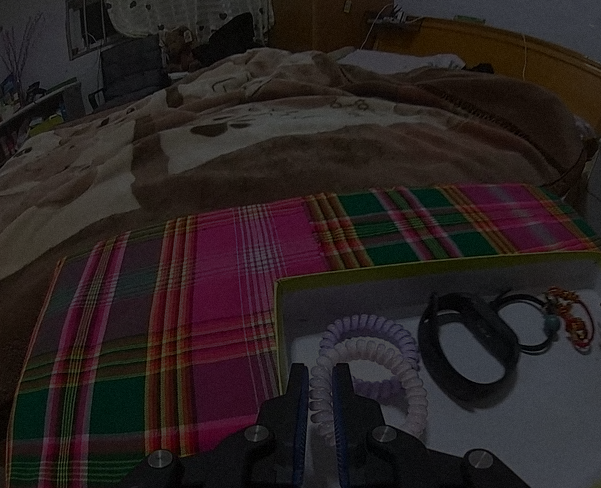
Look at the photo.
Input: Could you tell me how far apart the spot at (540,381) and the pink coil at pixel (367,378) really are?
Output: 110 millimetres
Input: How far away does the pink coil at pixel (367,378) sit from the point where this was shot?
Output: 143 millimetres
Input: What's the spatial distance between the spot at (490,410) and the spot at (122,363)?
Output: 213 millimetres
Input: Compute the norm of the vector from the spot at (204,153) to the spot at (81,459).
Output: 511 millimetres
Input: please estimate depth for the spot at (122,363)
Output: 157 millimetres
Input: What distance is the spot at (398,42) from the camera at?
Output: 1514 millimetres
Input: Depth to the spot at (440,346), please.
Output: 143 millimetres
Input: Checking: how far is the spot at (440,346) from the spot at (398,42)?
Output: 1926 millimetres
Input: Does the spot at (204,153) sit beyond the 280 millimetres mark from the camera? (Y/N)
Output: Y
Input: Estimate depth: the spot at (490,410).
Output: 124 millimetres
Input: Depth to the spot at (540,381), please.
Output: 131 millimetres
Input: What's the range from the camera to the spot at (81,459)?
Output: 107 millimetres
